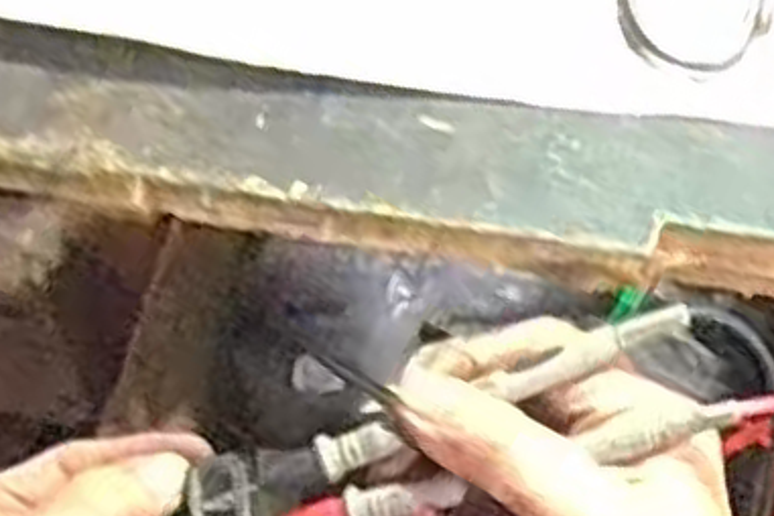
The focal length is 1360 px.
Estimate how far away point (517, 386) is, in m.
0.38
